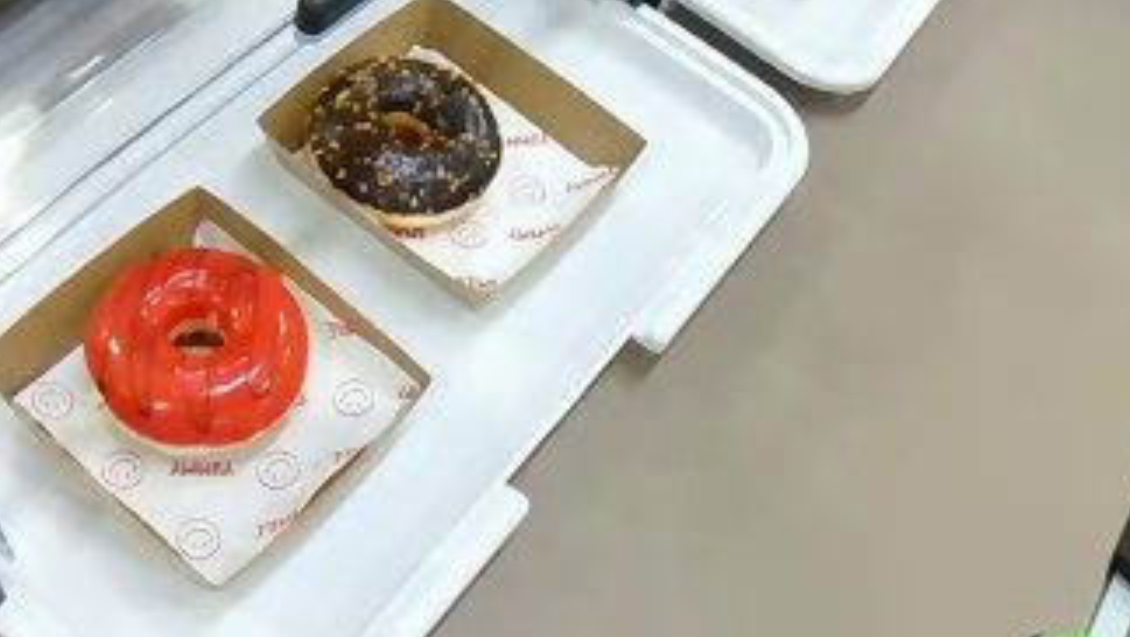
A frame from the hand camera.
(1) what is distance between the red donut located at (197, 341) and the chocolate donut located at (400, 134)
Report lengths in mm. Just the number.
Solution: 146
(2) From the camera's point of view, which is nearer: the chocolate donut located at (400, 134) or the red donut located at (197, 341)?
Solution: red donut
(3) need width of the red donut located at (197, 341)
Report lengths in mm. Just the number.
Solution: 91
